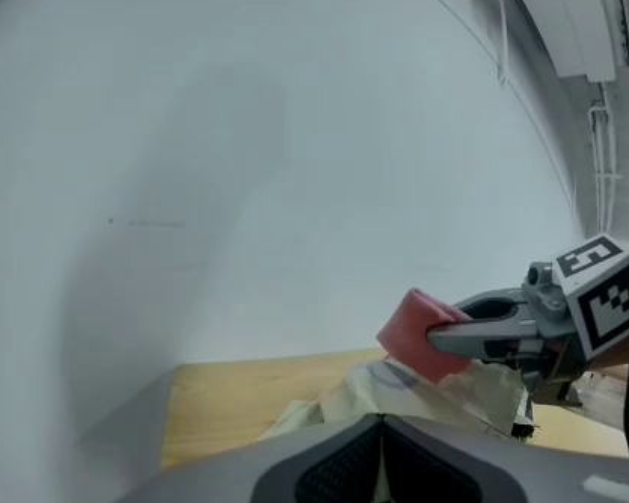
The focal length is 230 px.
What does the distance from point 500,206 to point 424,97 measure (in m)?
0.59

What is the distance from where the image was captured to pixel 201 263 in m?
0.42

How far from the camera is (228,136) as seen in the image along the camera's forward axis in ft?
1.40

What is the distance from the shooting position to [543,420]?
7.06 inches

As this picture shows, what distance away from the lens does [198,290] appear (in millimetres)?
414

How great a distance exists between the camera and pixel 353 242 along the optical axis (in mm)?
533

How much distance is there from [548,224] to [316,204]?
1.82 meters

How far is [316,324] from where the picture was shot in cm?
50.1

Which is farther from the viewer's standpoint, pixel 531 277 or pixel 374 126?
pixel 374 126

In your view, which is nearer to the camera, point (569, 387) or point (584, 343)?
point (584, 343)

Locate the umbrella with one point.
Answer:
(477, 390)

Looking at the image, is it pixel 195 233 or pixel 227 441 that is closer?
pixel 227 441

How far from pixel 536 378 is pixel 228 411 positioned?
0.39 meters

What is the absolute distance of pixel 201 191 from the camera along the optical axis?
1.360ft

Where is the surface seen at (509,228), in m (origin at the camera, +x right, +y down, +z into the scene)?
(0.917, -0.157, 0.857)

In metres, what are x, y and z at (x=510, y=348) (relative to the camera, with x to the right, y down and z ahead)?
(0.160, 0.076, 0.130)

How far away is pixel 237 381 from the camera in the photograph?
0.36 meters

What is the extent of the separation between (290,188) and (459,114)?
2.261 ft

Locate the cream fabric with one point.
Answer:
(367, 393)

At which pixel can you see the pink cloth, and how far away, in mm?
(417, 333), 195 mm
